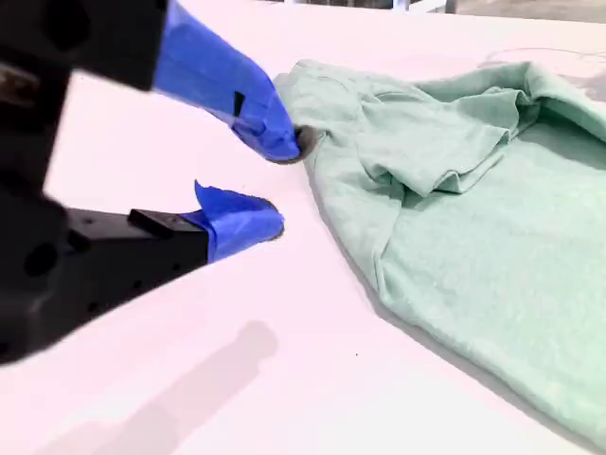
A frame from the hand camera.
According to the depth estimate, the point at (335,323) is 7.9 inches from the camera.
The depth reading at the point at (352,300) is 8.3 inches.
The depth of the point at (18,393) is 7.2 inches.
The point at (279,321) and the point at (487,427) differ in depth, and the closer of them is the point at (487,427).
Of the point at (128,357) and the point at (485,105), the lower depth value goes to the point at (128,357).
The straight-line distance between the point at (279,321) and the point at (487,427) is 4.2 inches.
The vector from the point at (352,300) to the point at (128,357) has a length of 4.9 inches.
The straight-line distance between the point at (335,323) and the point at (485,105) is 9.6 inches.
